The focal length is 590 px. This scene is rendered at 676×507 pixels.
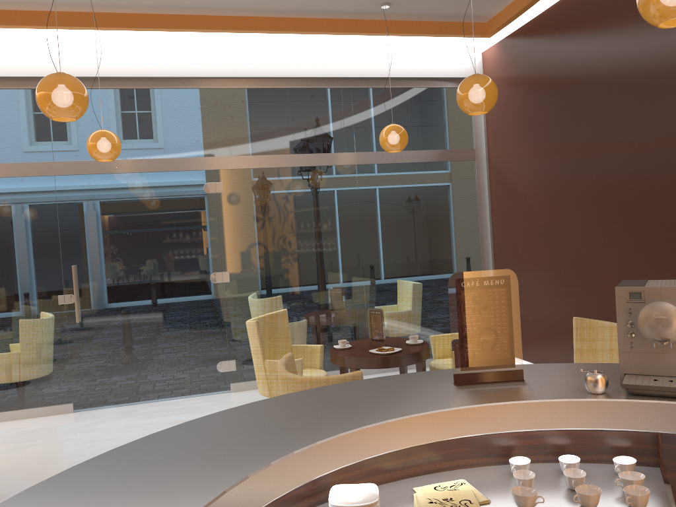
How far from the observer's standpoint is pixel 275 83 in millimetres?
6646

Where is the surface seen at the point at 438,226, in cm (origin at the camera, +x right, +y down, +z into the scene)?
(123, -33, 717)

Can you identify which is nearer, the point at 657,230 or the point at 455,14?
the point at 657,230

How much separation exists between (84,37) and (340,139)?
2.90m

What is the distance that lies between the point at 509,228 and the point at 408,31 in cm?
252

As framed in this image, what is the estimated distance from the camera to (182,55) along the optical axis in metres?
6.32

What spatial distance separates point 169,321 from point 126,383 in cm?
80

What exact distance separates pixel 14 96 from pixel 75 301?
2.19 meters

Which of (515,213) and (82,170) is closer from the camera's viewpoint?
(82,170)

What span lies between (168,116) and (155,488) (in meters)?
5.56

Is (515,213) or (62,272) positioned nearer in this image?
(62,272)

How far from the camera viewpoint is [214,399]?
6320 mm

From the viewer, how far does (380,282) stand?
700cm

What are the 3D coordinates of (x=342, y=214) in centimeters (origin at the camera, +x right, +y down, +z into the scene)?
(5, -46, 687)

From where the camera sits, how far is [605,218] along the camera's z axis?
17.1 ft

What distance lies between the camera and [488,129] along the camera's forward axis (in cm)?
717

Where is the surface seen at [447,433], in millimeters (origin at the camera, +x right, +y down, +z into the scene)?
(350, 576, 1875)

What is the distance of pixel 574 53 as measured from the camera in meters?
5.48

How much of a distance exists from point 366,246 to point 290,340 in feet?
6.13

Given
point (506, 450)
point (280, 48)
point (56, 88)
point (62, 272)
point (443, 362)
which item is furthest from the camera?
point (280, 48)

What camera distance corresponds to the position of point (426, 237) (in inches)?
281

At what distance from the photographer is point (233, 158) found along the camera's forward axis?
6543 millimetres

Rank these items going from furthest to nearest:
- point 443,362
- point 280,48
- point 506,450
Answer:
point 280,48 > point 443,362 > point 506,450
